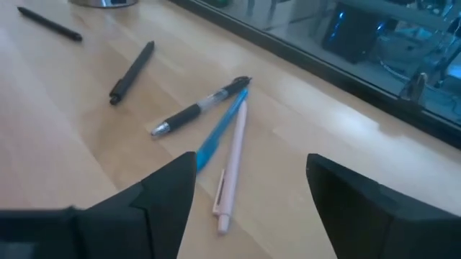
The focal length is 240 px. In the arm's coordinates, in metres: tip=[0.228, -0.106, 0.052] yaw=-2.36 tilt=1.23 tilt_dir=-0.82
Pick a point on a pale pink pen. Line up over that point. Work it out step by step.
Pale pink pen: pixel (223, 206)
Going straight down, the gripper lands at: (235, 236)
Offset right in the picture ≈ -0.009 m
Offset up in the picture ≈ 0.020 m
Picture right, in the arm's axes = (cos(yaw), sin(yaw)) = (cos(-2.36), sin(-2.36)) = (-0.710, -0.704)
Picture up, in the arm's axes = (-sin(yaw), cos(yaw)) = (0.704, -0.710)
Move = offset right × picture right + offset up × picture up = -0.009 × (-0.710, -0.704) + 0.020 × (0.704, -0.710) = (0.020, -0.008) m
New position = tip + move = (0.228, -0.106) + (0.020, -0.008) = (0.248, -0.114) m
Distance to move = √(0.020² + (-0.008)²) = 0.022 m
Lined up to begin with (within 0.02 m)? 0.022 ≥ 0.02, so no
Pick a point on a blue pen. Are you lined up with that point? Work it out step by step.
Blue pen: pixel (205, 152)
Going straight down, the gripper lands at: (235, 236)
Offset right in the picture ≈ -0.026 m
Offset up in the picture ≈ 0.069 m
Picture right, in the arm's axes = (cos(yaw), sin(yaw)) = (cos(-2.36), sin(-2.36)) = (-0.710, -0.704)
Picture up, in the arm's axes = (-sin(yaw), cos(yaw)) = (0.704, -0.710)
Move = offset right × picture right + offset up × picture up = -0.026 × (-0.710, -0.704) + 0.069 × (0.704, -0.710) = (0.067, -0.031) m
New position = tip + move = (0.228, -0.106) + (0.067, -0.031) = (0.295, -0.137) m
Distance to move = √(0.067² + (-0.031)²) = 0.074 m
Lined up (within 0.02 m)? 0.074 ≥ 0.02, so no
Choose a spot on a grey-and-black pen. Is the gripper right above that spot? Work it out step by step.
Grey-and-black pen: pixel (189, 114)
Going straight down, the gripper lands at: (235, 236)
Offset right in the picture ≈ -0.044 m
Offset up in the picture ≈ 0.107 m
Picture right, in the arm's axes = (cos(yaw), sin(yaw)) = (cos(-2.36), sin(-2.36)) = (-0.710, -0.704)
Picture up, in the arm's axes = (-sin(yaw), cos(yaw)) = (0.704, -0.710)
Move = offset right × picture right + offset up × picture up = -0.044 × (-0.710, -0.704) + 0.107 × (0.704, -0.710) = (0.107, -0.045) m
New position = tip + move = (0.228, -0.106) + (0.107, -0.045) = (0.335, -0.151) m
Distance to move = √(0.107² + (-0.045)²) = 0.116 m
Lined up (within 0.02 m)? 0.116 ≥ 0.02, so no
